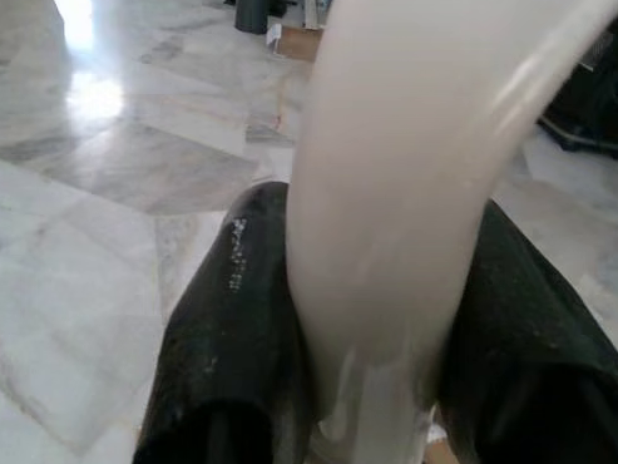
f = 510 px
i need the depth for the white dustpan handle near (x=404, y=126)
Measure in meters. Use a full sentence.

The camera sees the white dustpan handle near (x=404, y=126) at a depth of 0.093 m.

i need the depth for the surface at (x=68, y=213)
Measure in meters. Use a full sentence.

The camera sees the surface at (x=68, y=213) at a depth of 1.062 m.

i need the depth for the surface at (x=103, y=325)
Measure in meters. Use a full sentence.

The camera sees the surface at (x=103, y=325) at a depth of 0.882 m.

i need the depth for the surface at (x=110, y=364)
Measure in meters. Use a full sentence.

The camera sees the surface at (x=110, y=364) at a depth of 0.836 m.

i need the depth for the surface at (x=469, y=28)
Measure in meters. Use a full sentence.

The camera sees the surface at (x=469, y=28) at a depth of 0.085 m.

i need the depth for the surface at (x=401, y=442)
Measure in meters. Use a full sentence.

The camera sees the surface at (x=401, y=442) at a depth of 0.076 m.

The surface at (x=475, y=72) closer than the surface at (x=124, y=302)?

Yes

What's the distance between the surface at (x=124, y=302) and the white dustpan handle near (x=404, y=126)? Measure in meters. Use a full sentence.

In the real scene, the surface at (x=124, y=302) and the white dustpan handle near (x=404, y=126) are separated by 0.913 m, point to point.

